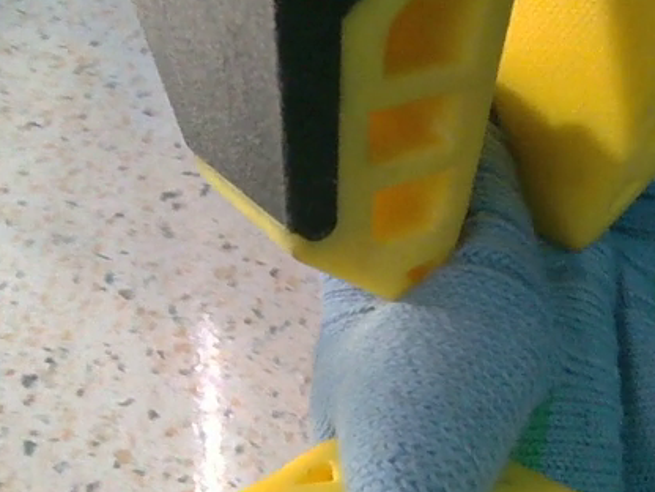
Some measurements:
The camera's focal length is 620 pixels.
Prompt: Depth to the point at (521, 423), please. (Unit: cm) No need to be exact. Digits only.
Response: 7

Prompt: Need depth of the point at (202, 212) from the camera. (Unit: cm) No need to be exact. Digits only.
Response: 17

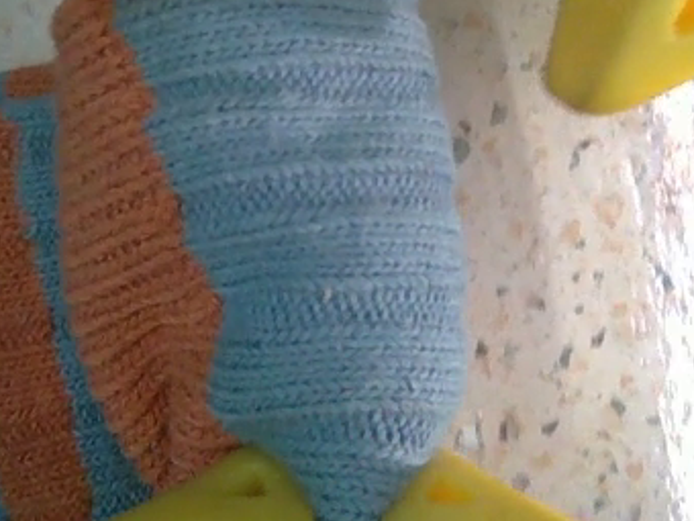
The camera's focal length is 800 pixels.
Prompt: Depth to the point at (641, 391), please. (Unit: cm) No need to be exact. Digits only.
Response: 11

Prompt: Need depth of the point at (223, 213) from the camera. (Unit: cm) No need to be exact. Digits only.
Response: 8

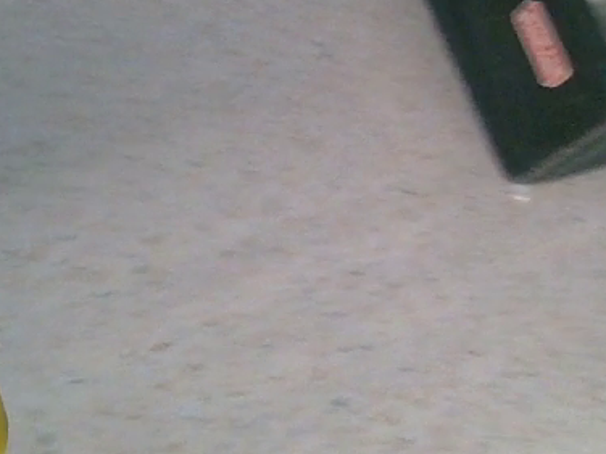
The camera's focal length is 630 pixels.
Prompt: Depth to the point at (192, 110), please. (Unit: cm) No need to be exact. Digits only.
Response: 34

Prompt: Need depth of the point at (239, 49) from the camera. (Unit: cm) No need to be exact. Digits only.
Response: 36

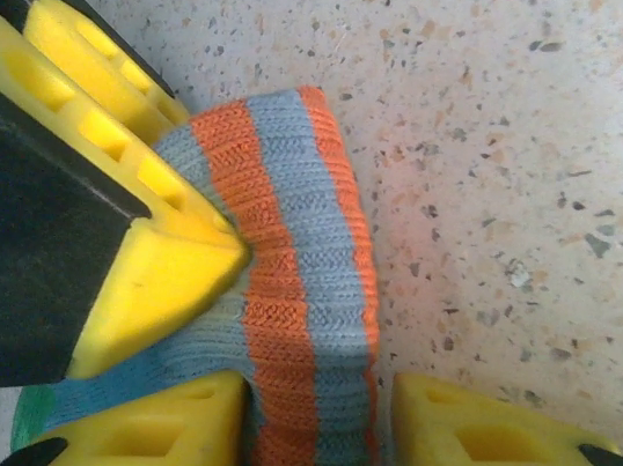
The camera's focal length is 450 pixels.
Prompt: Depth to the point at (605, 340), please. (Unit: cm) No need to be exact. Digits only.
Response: 7

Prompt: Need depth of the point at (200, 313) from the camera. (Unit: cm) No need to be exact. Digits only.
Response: 9

